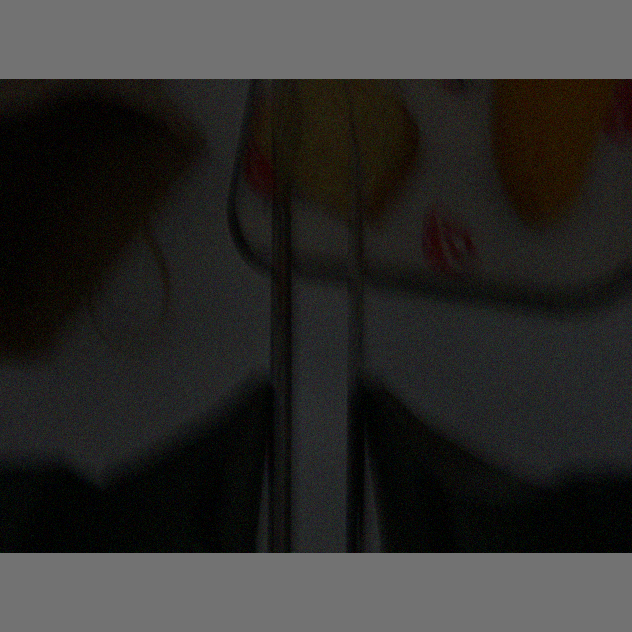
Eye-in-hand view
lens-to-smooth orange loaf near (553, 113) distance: 21.8cm.
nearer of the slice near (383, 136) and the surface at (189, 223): The slice near (383, 136).
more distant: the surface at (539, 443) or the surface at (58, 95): The surface at (58, 95).
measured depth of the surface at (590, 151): 22.7cm.
